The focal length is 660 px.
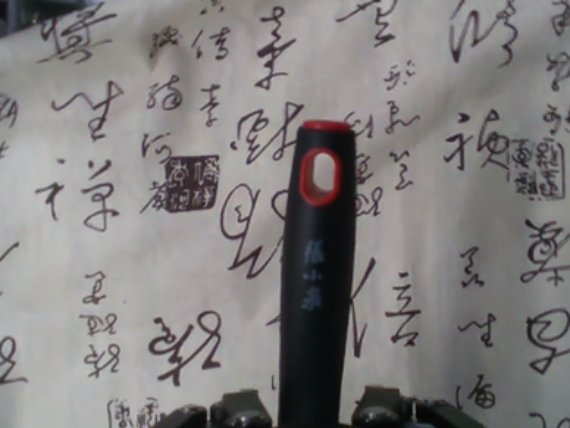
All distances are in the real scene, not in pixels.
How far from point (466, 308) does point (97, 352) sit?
197 mm

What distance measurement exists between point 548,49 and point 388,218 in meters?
0.119

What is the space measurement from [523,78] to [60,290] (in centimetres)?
27.0

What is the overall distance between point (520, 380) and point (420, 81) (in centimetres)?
16.1

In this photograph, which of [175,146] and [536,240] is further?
[175,146]

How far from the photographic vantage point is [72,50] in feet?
1.114

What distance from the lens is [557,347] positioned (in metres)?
0.331

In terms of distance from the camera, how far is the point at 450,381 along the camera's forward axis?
33.7cm

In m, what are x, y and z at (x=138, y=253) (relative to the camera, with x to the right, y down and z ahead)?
(-0.078, 0.021, 0.362)

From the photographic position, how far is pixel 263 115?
1.160 feet

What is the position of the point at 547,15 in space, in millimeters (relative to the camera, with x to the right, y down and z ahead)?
(134, -102, 334)

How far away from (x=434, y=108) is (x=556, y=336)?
13.2 centimetres

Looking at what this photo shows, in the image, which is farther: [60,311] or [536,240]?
[60,311]

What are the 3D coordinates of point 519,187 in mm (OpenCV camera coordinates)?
(121, -14, 337)

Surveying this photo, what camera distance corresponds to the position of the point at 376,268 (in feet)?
1.136

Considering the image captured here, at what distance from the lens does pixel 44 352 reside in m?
0.368

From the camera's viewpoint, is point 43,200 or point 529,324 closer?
point 529,324

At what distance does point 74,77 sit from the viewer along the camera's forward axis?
14.52 inches

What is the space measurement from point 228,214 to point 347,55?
4.12 inches

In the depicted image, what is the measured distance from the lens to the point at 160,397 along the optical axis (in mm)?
359

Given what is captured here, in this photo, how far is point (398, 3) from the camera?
34.7 cm
